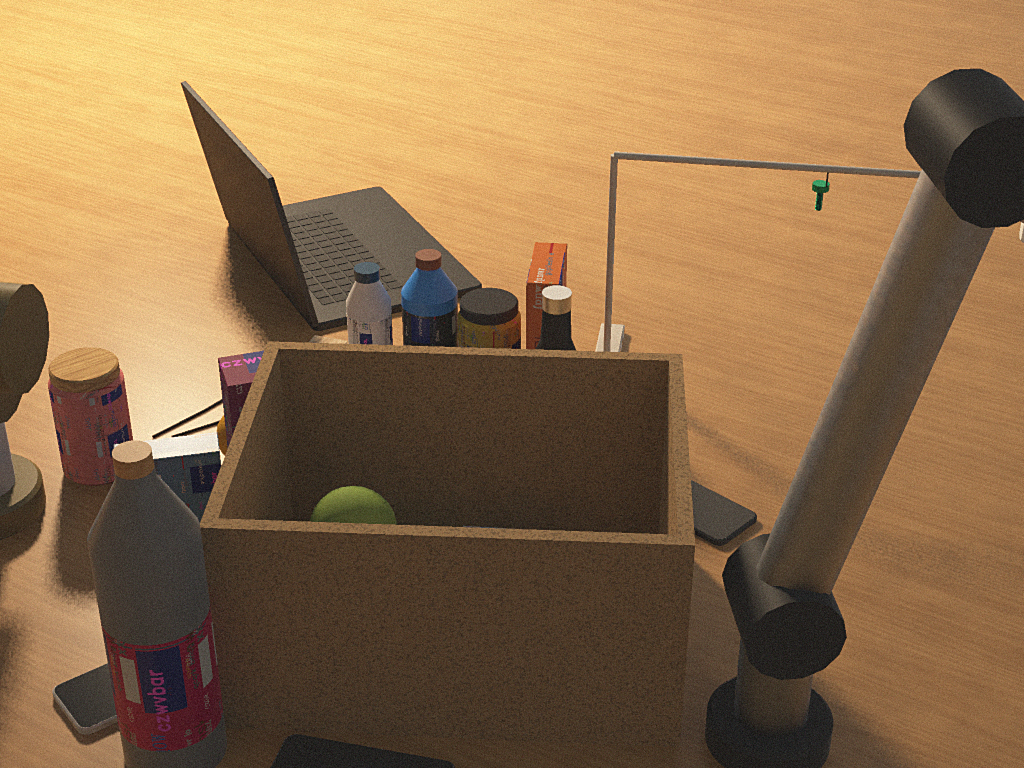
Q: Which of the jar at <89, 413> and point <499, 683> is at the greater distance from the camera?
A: The jar at <89, 413>.
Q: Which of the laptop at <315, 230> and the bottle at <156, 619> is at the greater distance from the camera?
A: The laptop.
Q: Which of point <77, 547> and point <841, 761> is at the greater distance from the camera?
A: Point <77, 547>.
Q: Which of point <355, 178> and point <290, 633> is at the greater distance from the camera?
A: Point <355, 178>.
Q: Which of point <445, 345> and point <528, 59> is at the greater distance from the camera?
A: Point <528, 59>.
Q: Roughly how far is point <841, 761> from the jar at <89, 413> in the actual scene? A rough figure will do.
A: ~3 feet.
